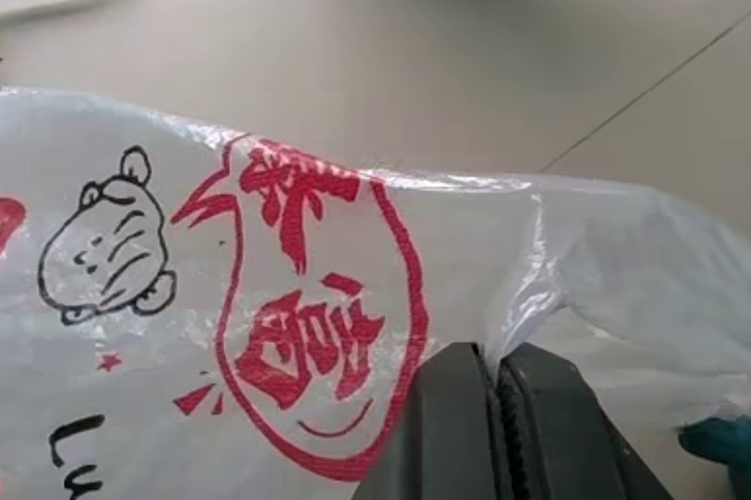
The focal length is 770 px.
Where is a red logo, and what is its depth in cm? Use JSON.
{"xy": [318, 226], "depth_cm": 14.4}
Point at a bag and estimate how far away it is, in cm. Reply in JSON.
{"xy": [106, 343], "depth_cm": 14.6}
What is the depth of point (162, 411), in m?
0.137
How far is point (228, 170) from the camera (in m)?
0.156
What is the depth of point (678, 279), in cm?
12.0
